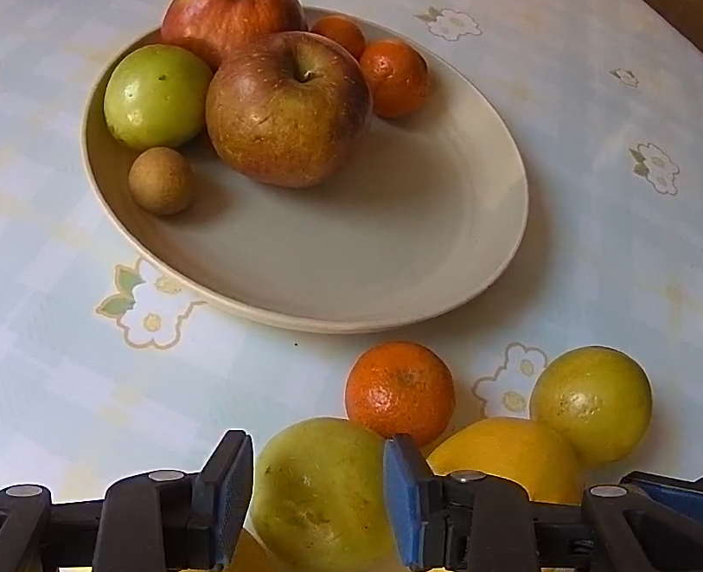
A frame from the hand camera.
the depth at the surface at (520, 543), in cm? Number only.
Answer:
8.0
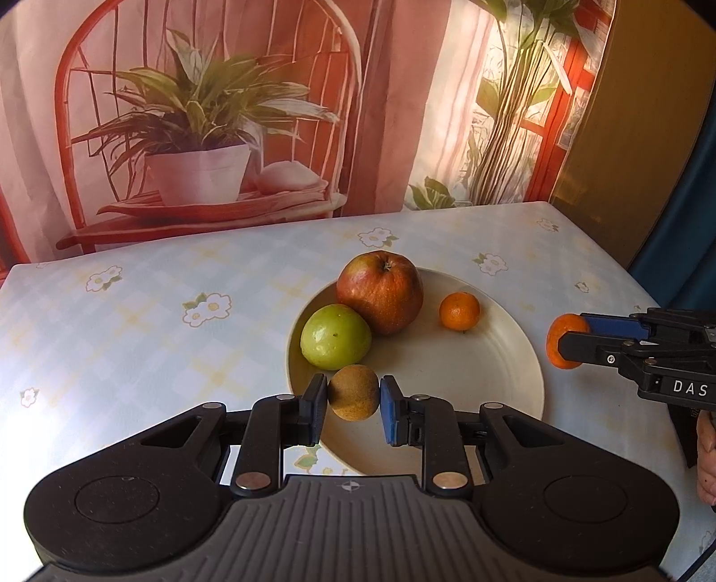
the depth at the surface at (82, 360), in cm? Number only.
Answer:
21.5
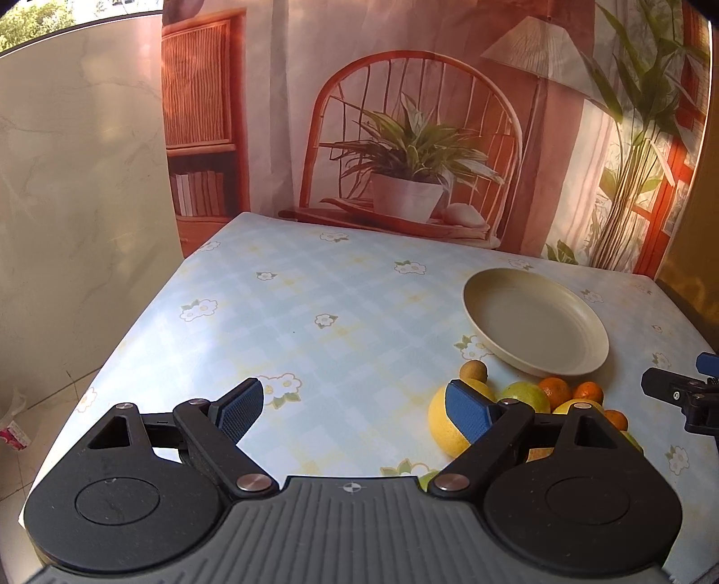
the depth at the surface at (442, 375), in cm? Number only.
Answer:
30.4
